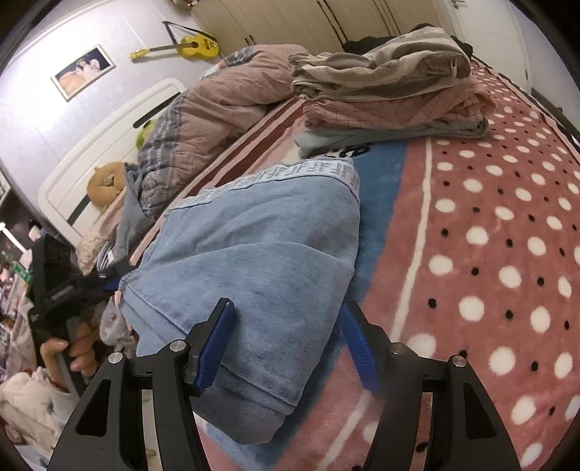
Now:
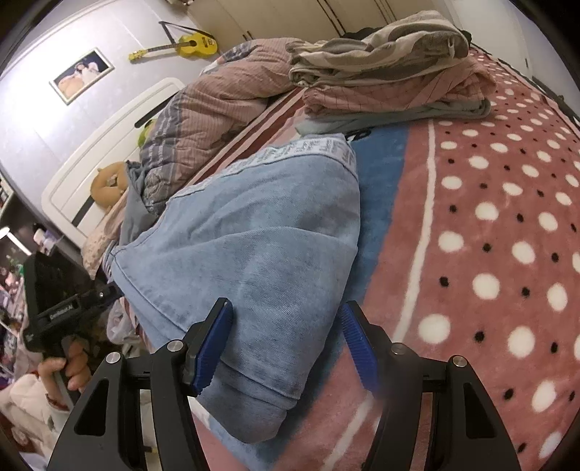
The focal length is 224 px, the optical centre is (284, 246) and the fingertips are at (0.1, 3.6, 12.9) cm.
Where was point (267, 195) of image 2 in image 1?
[280, 210]
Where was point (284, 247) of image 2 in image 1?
[294, 262]
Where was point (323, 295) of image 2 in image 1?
[324, 312]
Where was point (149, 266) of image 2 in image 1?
[152, 272]
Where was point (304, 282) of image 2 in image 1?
[309, 299]
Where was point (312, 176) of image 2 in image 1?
[323, 198]
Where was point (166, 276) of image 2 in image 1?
[169, 280]
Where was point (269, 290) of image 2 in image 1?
[279, 303]
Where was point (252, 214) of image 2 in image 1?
[264, 228]
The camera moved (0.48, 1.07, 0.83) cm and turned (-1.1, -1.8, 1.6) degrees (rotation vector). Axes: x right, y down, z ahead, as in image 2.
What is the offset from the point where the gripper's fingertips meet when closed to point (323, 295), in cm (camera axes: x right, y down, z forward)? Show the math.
In image 1: (324, 312)
Lens distortion: too large to triangulate
Depth ≈ 11.8 cm
Right of the camera = (x − centre x) × depth / focal length = (323 − 284) × 11.8 / 224 = 2.1 cm
Down from the camera = (y − centre y) × depth / focal length = (295 − 246) × 11.8 / 224 = 2.6 cm
Offset = (right, down, depth) − fingertips = (2.1, 2.6, 11.8) − (0.1, 3.6, 12.9) = (2.0, -1.0, -1.1) cm
Between the fingers? maybe
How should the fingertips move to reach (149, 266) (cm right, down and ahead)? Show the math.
In image 1: (152, 272)
Lens distortion: large, but it mostly cancels out here
Corrected for the turn = (152, 272) rotated by (1.1, 1.8, -1.6) degrees = (162, 271)
Shift in x = 162 − 149 = 13 px
Pixels from centre = 162 − 284 = -122 px
Depth = (focal length × move right − pixels from centre × move ahead) / shift = (224 × 0.48 − (-122) × 0.83) / 13 = (107.52 − (-101.26)) / 13 = 208.78 / 13 = 16.1 cm
Right of the camera ≈ -11.2 cm
Down from the camera ≈ 1.6 cm
Offset = (right, down, depth) − fingertips = (-11.2, 1.6, 16.1) − (0.1, 3.6, 12.9) = (-11.3, -2.0, 3.2) cm
Between the fingers? no
